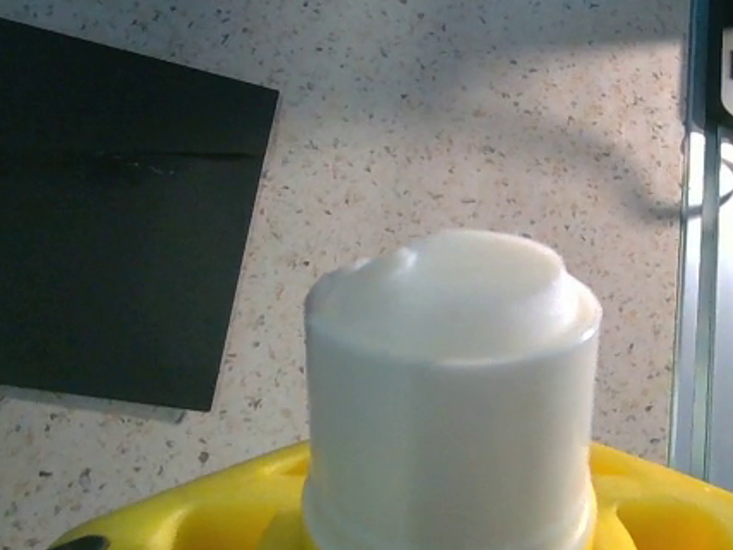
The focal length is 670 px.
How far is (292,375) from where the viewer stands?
25.2 centimetres

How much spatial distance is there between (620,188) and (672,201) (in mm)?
29

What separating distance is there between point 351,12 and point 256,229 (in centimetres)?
10.5

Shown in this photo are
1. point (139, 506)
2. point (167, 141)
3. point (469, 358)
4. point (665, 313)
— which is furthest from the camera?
point (665, 313)

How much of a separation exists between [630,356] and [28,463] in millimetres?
231

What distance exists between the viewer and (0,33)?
0.25 m

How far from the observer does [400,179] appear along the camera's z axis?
0.902 feet

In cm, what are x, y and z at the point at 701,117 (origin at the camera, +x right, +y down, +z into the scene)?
(17.0, -8.0, 32.0)

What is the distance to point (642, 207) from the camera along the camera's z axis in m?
0.30

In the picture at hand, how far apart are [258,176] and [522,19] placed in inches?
5.84

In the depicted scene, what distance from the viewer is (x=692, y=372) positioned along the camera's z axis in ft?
0.95

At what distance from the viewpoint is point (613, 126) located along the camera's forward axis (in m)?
0.30

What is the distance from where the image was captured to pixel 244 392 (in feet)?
0.81

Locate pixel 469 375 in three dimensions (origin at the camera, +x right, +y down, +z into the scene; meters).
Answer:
(0.008, 0.007, 0.050)

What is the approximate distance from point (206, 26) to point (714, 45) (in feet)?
0.83

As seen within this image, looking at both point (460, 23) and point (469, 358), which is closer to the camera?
point (469, 358)

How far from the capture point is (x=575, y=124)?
0.30 meters

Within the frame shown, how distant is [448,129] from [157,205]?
122 millimetres

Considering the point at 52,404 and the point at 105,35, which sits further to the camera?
the point at 105,35

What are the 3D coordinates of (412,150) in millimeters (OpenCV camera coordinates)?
(20, -52, 278)

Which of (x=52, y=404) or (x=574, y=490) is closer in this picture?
(x=574, y=490)

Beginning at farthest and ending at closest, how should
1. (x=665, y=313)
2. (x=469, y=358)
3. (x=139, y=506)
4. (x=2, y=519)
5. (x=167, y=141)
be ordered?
(x=665, y=313) > (x=167, y=141) > (x=2, y=519) > (x=139, y=506) > (x=469, y=358)

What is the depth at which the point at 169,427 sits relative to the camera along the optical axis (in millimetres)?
239
